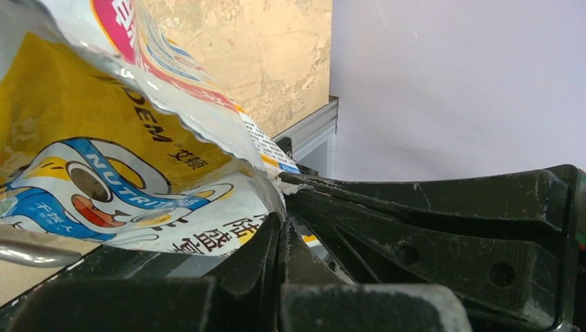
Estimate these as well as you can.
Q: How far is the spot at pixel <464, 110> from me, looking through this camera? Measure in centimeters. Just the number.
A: 56.5
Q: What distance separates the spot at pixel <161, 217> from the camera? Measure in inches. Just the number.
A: 8.1
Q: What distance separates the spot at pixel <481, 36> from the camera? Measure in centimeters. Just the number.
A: 49.4
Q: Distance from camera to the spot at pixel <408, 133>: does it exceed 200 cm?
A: no
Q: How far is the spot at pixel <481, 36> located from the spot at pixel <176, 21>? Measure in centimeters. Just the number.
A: 47.8
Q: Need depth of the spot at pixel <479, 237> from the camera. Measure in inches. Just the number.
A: 4.3
